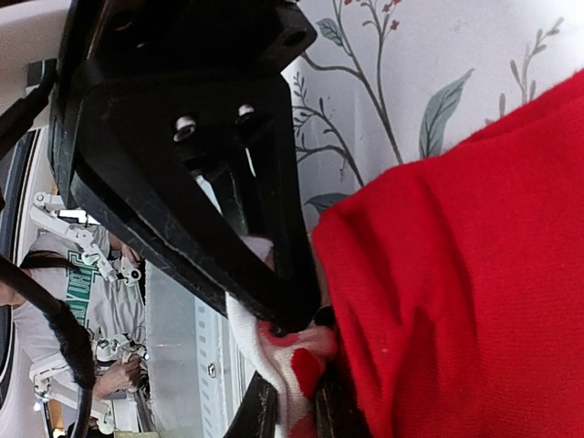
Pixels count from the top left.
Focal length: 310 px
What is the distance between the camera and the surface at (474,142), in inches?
2.3
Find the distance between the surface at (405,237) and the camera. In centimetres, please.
6.9
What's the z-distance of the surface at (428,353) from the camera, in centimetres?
6.1
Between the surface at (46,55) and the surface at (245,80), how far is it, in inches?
2.6
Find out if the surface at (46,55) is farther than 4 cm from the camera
yes
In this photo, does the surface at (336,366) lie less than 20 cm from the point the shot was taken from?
yes
